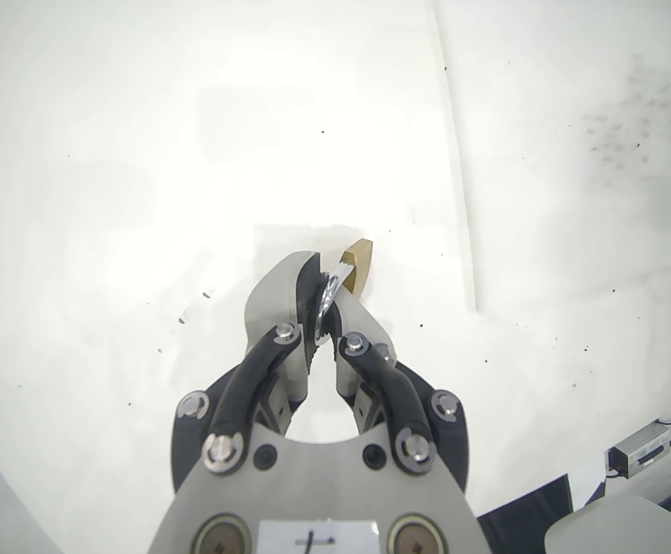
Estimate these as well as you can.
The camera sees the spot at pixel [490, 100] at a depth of 6 inches.
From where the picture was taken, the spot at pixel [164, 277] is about 6 inches away.
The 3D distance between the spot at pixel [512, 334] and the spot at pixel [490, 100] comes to 6 inches.
